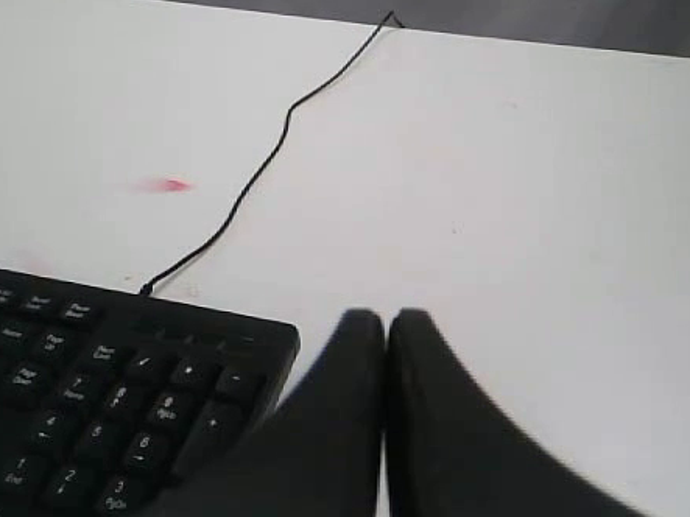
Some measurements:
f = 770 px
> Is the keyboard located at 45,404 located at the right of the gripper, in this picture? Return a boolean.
false
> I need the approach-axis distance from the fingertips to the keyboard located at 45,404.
~0.146 metres
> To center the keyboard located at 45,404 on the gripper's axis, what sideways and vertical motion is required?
left 0.124 metres / down 0.104 metres
